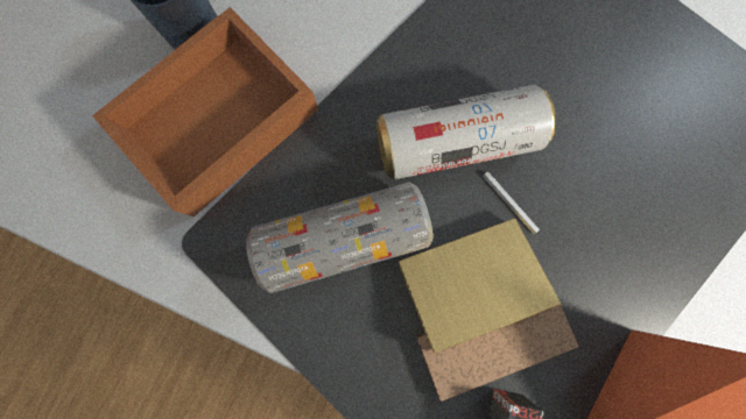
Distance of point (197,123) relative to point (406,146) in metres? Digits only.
0.19
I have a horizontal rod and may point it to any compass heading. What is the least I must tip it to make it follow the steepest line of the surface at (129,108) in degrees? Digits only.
90
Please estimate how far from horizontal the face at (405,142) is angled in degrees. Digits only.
16
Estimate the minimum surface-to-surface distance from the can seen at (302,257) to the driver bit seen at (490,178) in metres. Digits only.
0.06
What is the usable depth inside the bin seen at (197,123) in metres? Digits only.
0.03
